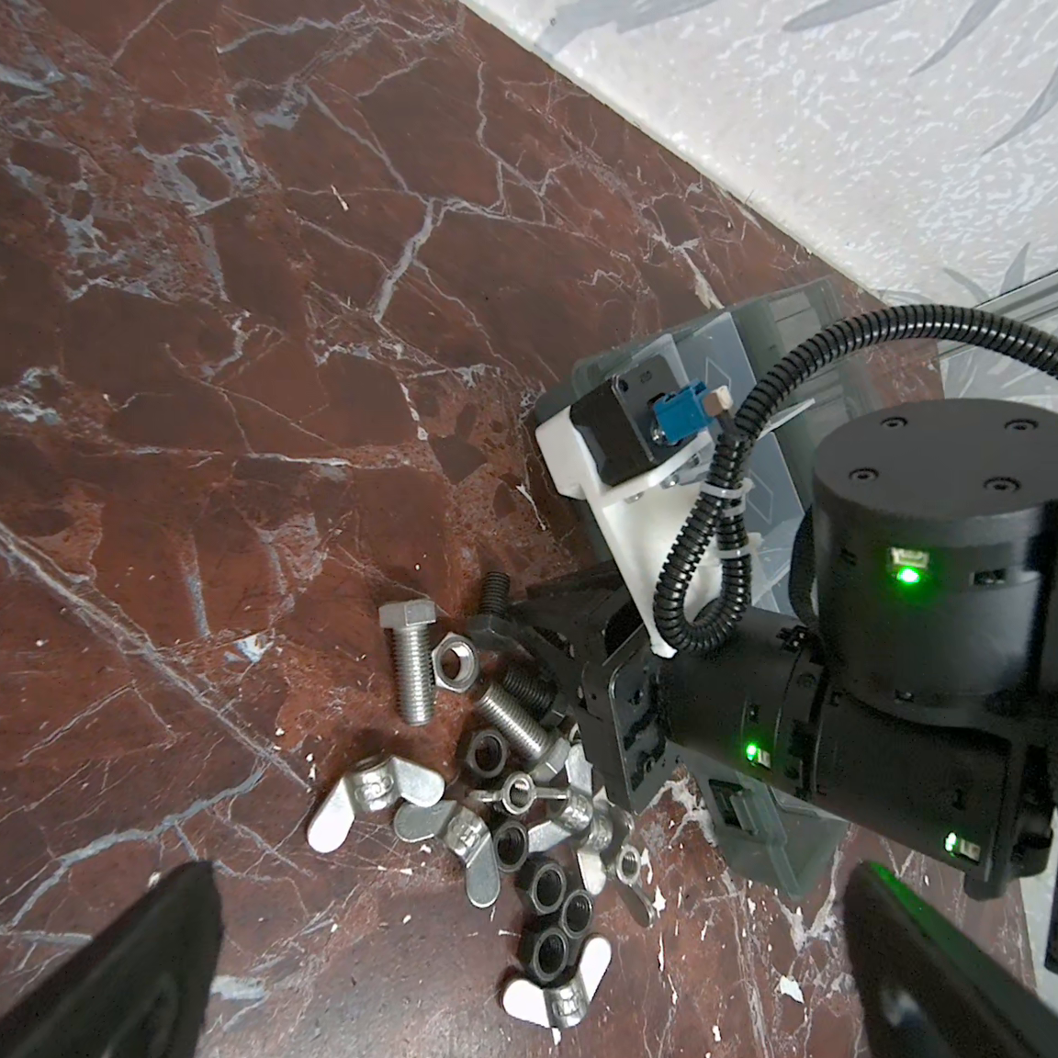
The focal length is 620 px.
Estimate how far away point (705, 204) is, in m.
0.491
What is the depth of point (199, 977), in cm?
8.9
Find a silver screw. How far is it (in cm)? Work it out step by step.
Pixel: (409, 617)
Edges: (408, 601), (408, 724)
Size in pixels = 724 - 601 = 123 px
Real size ≈ 5.0 cm
Distance = focal length × real size / size in pixels = 620 × 5.0 / 123 = 25.2 cm
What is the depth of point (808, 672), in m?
0.199
